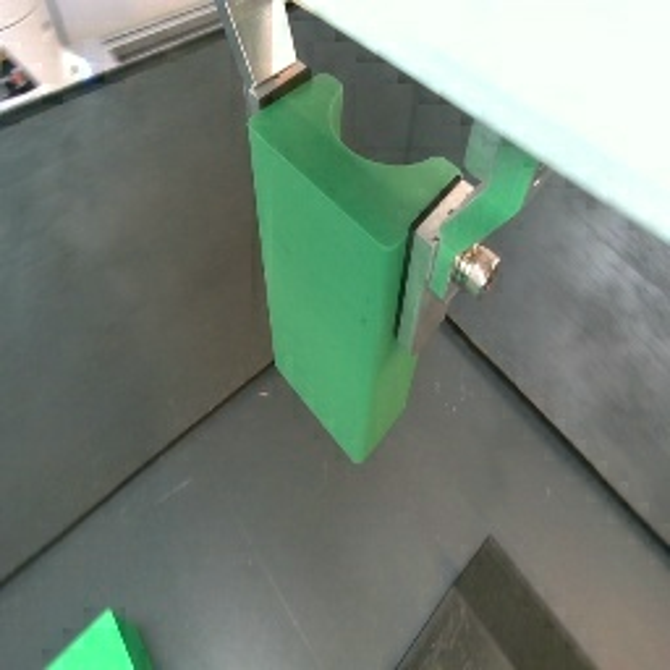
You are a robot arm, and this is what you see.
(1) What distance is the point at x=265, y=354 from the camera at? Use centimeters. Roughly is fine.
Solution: 38 cm.
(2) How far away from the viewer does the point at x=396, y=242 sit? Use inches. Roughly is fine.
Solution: 4 in.
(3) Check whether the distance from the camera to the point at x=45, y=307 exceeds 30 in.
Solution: No.
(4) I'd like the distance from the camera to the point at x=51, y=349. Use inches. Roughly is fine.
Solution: 11 in.
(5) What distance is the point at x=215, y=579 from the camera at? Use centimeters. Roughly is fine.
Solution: 30 cm.
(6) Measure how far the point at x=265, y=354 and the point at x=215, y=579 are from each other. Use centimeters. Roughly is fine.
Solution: 15 cm.
